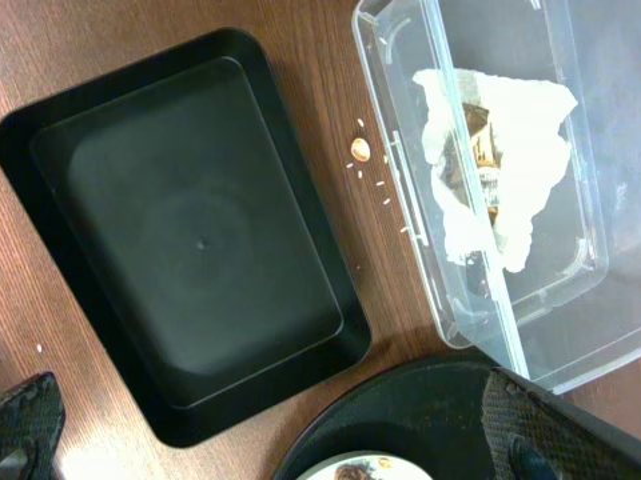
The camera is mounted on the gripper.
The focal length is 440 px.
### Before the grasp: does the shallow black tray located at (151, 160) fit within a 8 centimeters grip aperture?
No.

